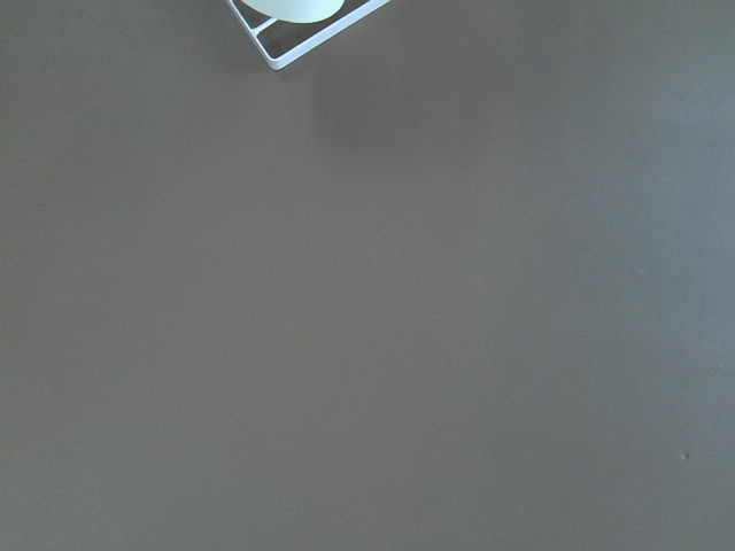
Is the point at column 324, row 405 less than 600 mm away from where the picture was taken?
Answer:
yes
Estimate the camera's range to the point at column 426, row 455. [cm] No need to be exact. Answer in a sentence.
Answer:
The distance between the lens and the point at column 426, row 455 is 37 cm.
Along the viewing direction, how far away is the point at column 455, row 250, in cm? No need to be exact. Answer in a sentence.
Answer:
The depth of the point at column 455, row 250 is 38 cm.
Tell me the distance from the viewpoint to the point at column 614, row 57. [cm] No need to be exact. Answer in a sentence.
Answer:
The point at column 614, row 57 sits 39 cm from the camera.
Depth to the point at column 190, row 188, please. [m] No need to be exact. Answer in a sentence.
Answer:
In this image, the depth of the point at column 190, row 188 is roughly 0.37 m.
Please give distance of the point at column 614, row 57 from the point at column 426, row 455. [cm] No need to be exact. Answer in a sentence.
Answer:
Measured in 3D, the distance from the point at column 614, row 57 to the point at column 426, row 455 is 32 cm.
